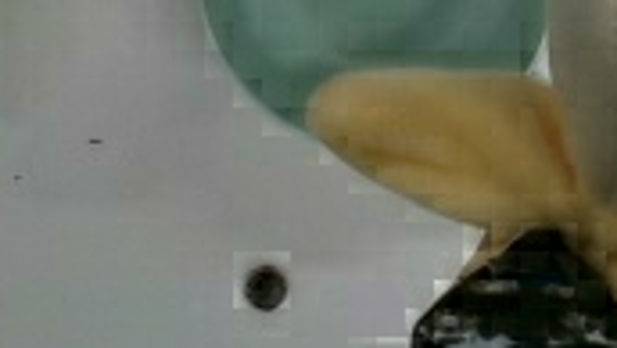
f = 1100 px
Question: So how far away from us is pixel (x=274, y=202) in this picture?
Answer: I'd estimate 44.9 cm.

Question: How far away does pixel (x=55, y=1) sit from the point where this was shot?
Answer: 46.2 cm from the camera.

Question: Pixel (x=1, y=44): less than 30 cm from camera? True or false?
Answer: False

Question: Depth of pixel (x=313, y=299) from the viewer?
Answer: Depth: 44.6 cm.

Question: What's the depth to pixel (x=432, y=242)?
Answer: The depth is 43.8 cm.

Question: Give me the depth of pixel (x=77, y=130).
Answer: I'd estimate 46.3 cm.

